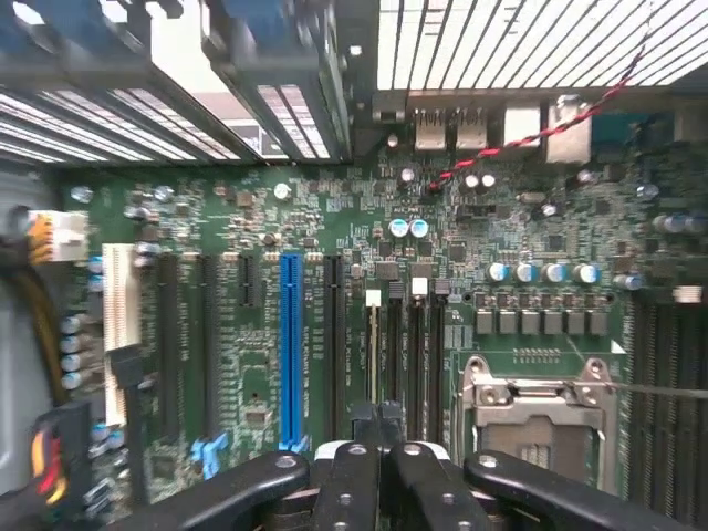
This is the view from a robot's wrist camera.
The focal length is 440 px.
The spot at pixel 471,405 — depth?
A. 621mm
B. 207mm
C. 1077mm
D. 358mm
B. 207mm
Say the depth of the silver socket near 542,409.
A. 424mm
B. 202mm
B. 202mm
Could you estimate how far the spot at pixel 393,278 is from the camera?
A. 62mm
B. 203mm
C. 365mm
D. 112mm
B. 203mm
